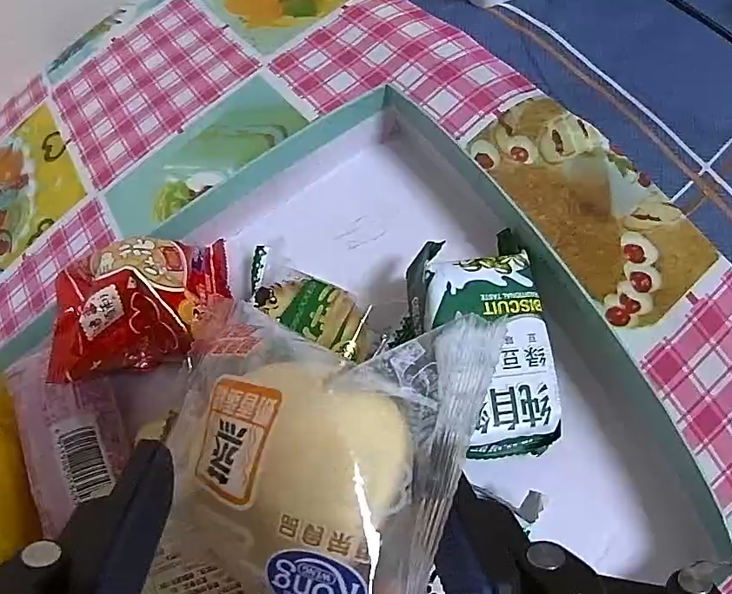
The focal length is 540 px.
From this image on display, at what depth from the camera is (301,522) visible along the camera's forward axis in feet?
0.28

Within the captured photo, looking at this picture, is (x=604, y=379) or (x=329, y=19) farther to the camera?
(x=329, y=19)

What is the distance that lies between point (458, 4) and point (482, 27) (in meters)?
0.03

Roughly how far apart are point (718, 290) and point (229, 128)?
0.25 metres

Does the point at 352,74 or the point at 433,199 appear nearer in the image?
the point at 433,199

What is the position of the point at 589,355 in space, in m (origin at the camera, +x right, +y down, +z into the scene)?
(0.080, 0.020, 0.177)

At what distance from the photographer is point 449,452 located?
88 millimetres

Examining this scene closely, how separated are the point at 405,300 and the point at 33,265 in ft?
0.72

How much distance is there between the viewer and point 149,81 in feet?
0.99

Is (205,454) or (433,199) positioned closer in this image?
(205,454)

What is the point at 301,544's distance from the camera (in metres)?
0.09

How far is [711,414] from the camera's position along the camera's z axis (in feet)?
0.53

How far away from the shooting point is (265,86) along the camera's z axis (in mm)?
276

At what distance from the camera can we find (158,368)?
21.9cm

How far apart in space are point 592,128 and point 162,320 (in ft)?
0.66

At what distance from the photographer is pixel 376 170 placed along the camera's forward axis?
0.770 ft

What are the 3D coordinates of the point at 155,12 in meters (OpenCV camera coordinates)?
(-0.144, -0.208, 0.324)
